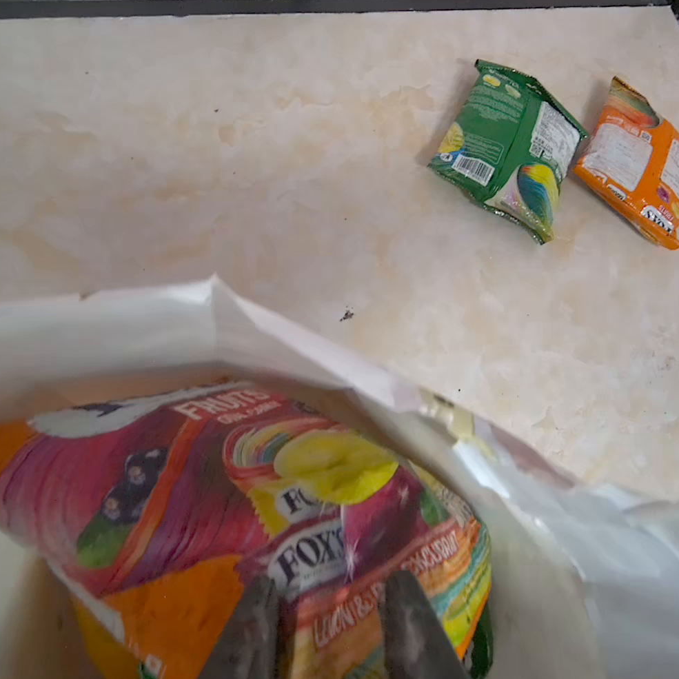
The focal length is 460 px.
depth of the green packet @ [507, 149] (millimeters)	433
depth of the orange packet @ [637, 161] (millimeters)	481
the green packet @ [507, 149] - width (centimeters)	12
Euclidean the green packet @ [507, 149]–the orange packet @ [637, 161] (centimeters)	16
